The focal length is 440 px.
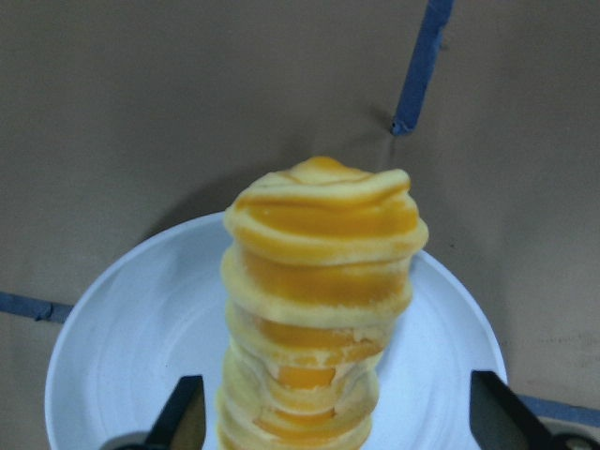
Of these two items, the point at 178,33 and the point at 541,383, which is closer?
the point at 178,33

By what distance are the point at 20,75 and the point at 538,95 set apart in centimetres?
21.4

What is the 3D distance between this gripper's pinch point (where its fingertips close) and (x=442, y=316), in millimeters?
64

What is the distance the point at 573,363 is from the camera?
0.704 ft

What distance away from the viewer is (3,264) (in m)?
0.197

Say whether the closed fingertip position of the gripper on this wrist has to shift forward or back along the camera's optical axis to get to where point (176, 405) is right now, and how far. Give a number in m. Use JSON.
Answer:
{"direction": "back", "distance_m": 0.036}

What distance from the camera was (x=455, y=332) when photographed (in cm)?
19.5

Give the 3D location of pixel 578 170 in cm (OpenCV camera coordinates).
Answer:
(12.1, -2.4, 19.0)

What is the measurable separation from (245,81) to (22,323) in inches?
6.07

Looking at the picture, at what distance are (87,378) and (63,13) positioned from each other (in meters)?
0.154

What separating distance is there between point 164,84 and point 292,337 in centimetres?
11.4

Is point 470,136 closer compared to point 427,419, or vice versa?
point 470,136

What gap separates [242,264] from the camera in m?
0.137

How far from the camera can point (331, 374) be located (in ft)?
0.482

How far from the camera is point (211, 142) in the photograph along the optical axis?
184mm

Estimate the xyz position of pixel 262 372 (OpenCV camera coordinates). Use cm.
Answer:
(-1.3, 5.0, 14.8)

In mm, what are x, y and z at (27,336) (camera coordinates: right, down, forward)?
(-131, 53, 207)

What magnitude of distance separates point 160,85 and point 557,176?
0.174 m

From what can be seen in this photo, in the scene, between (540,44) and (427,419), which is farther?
(427,419)

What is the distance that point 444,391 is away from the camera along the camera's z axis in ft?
0.684

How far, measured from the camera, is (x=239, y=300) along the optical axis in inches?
5.46

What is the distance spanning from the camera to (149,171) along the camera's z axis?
18.7 centimetres

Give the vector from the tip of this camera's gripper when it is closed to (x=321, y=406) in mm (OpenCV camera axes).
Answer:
(-5, 6, -7)

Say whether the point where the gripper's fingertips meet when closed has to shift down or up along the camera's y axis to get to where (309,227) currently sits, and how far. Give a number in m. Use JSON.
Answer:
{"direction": "up", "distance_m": 0.057}

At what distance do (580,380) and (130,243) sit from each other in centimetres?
22.8
